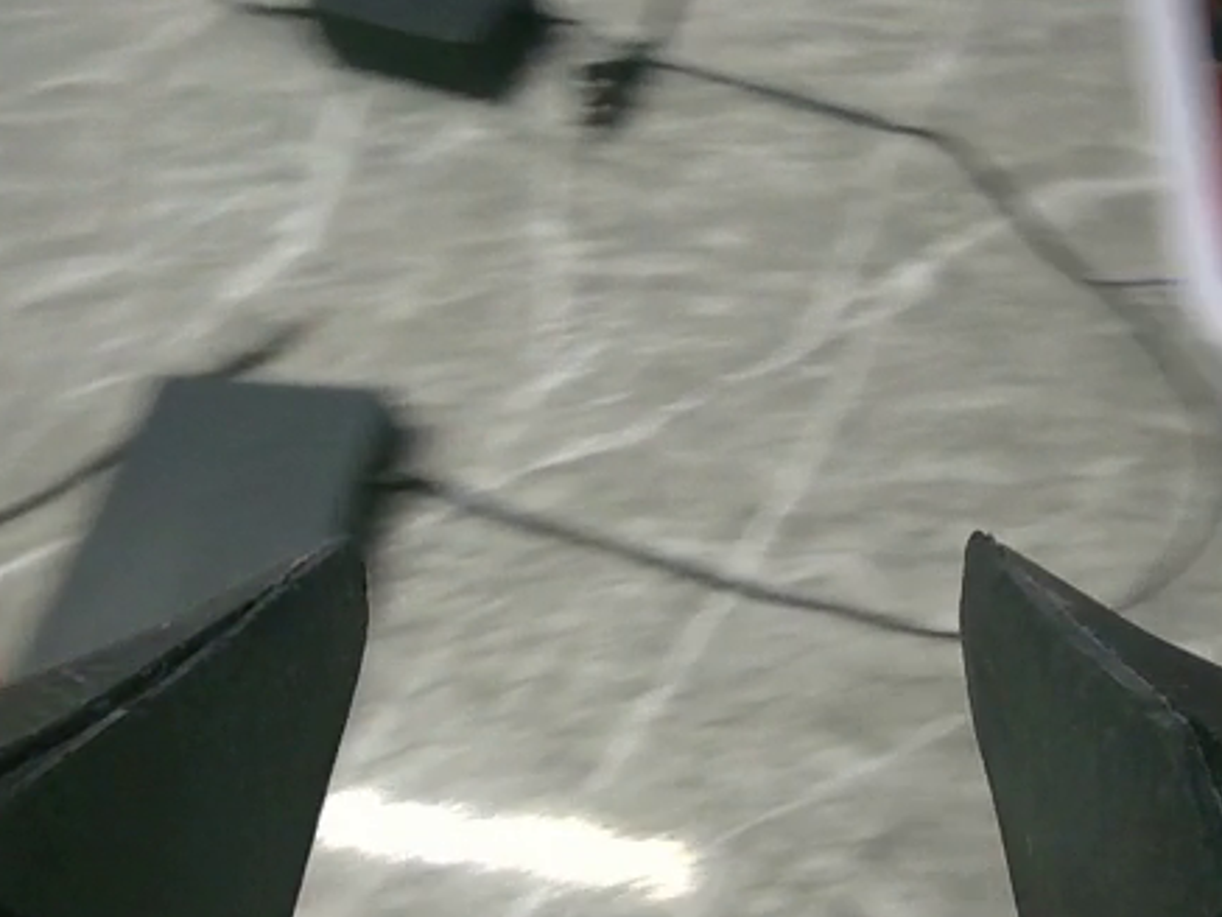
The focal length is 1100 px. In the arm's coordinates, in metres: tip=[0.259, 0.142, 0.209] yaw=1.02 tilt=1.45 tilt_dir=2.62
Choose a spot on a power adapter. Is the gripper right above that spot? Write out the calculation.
Power adapter: pixel (434, 18)
Where the gripper would land: (816, 868)
Error right in the image ≈ -0.147 m
Error up in the image ≈ 0.352 m
Image right, in the arm's axes = (cos(yaw), sin(yaw)) = (cos(1.02), sin(1.02)) = (0.523, 0.852)
Image up, in the arm's axes = (-sin(yaw), cos(yaw)) = (-0.852, 0.523)
Move = error right × image right + error up × image up = -0.147 × (0.523, 0.852) + 0.352 × (-0.852, 0.523) = (-0.377, 0.059) m
New position = tip + move = (0.259, 0.142) + (-0.377, 0.059) = (-0.118, 0.201) m
Length of the move = √((-0.377)² + 0.059²) = 0.382 m
Lined up (within 0.02 m)? 0.382 ≥ 0.02, so no
